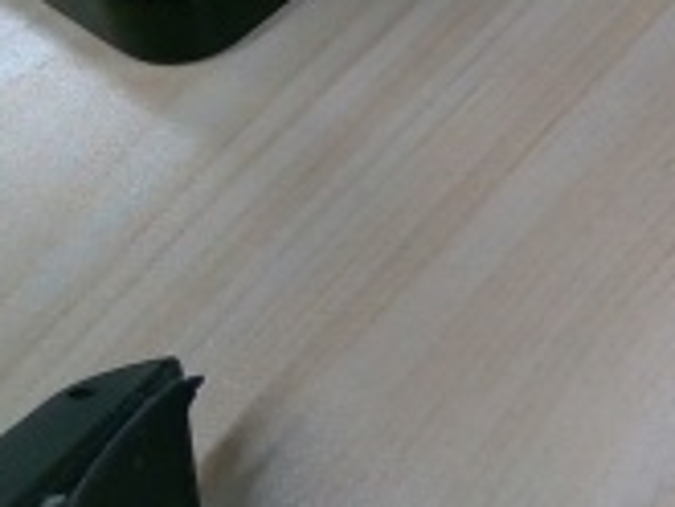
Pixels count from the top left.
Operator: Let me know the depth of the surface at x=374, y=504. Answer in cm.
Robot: Approximately 10.1 cm
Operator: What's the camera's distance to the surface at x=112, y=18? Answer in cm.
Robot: Approximately 13.9 cm
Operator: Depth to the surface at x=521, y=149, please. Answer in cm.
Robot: Approximately 12.6 cm
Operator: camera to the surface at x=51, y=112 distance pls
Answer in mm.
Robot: Approximately 140 mm
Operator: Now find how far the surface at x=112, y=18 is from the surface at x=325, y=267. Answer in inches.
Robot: Approximately 2.0 in
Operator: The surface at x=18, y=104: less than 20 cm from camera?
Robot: Yes
